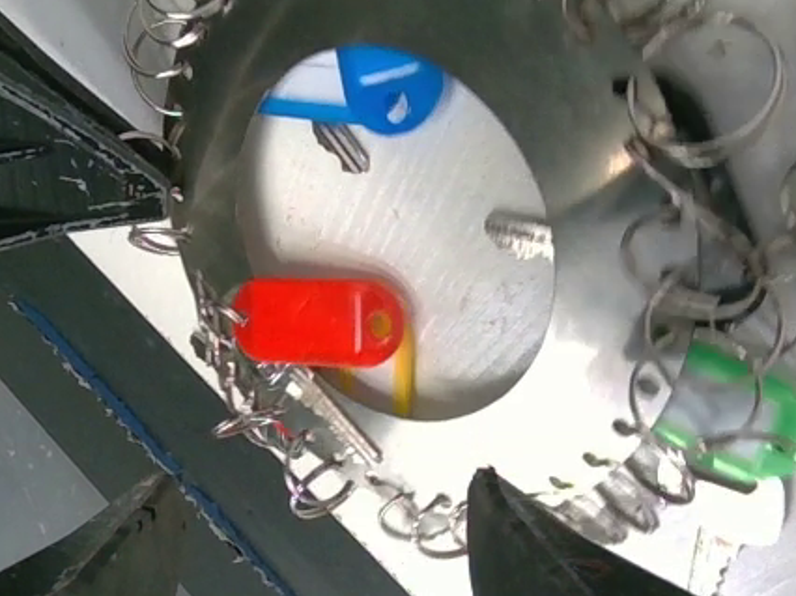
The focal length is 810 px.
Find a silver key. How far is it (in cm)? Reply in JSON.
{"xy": [337, 139], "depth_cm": 18.2}
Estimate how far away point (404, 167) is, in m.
0.17
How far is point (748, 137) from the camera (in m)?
0.13
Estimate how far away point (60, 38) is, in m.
0.23
